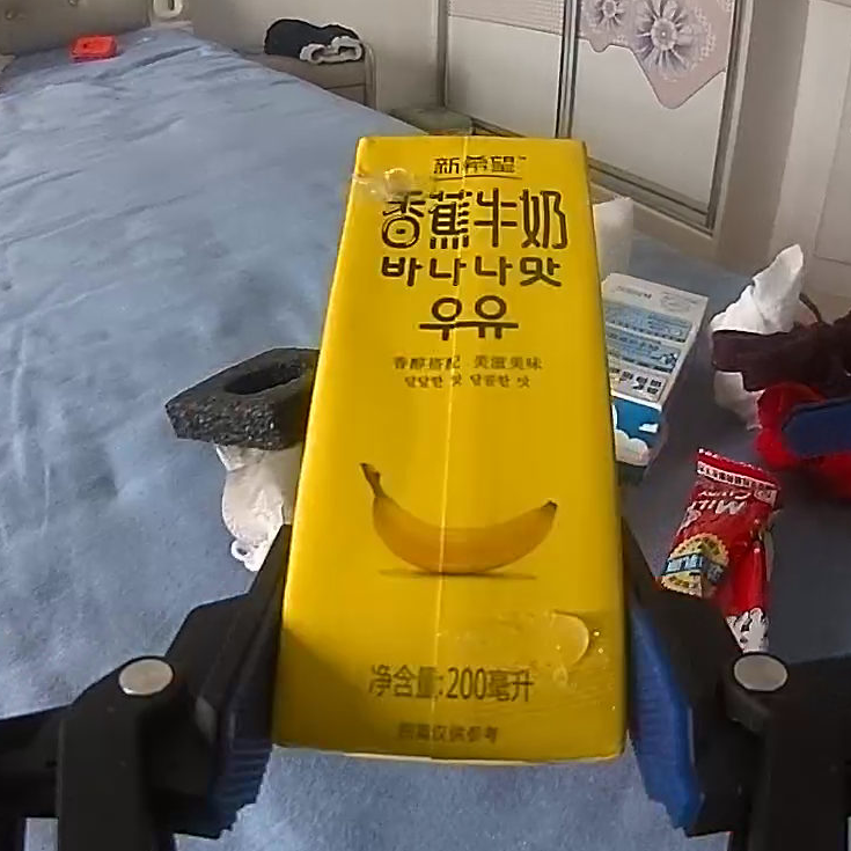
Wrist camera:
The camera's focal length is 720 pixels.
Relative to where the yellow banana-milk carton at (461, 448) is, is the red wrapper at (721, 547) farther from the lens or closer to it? farther
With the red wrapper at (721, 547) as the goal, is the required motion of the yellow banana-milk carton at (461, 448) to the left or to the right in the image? right
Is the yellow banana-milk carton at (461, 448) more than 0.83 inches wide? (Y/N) Y.
